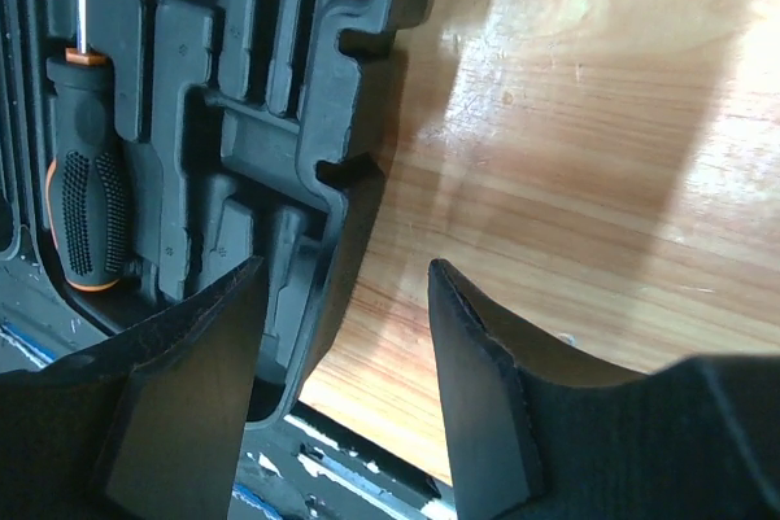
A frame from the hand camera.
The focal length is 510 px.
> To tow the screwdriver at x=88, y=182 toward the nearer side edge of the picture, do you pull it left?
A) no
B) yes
B)
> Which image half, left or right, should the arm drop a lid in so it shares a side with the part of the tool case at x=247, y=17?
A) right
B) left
B)
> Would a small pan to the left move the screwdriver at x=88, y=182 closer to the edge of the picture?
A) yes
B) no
B)
